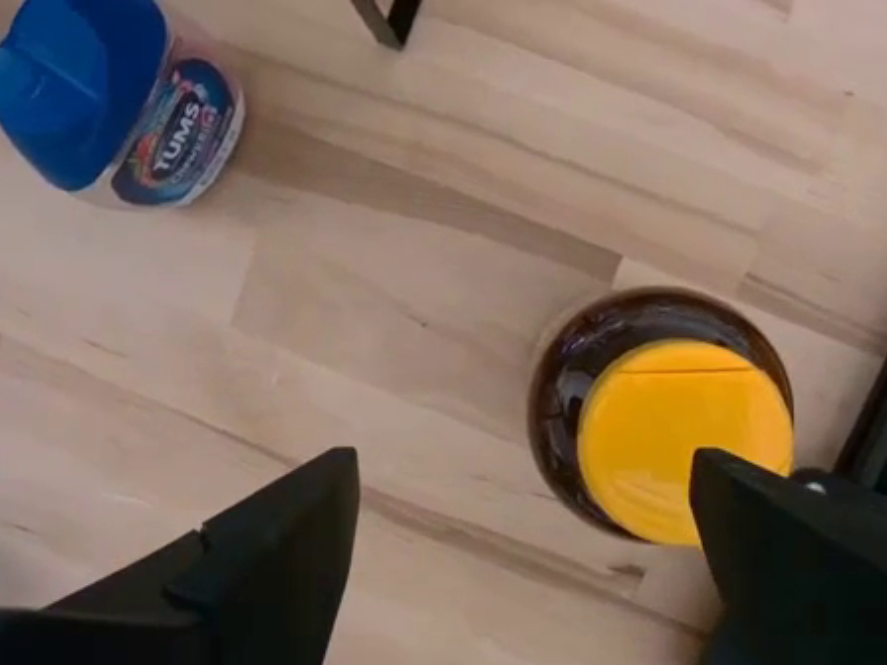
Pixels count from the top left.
Measured along the approach axis, the fingertips are short of the blue bottle at (112, 96) by 12.4 cm.
Measured along the approach axis, the fingertips are short of the yellow cap by 3.6 cm.
You point straight at the blue bottle at (112, 96) after moving 12.5 cm to the left and 6.3 cm up.
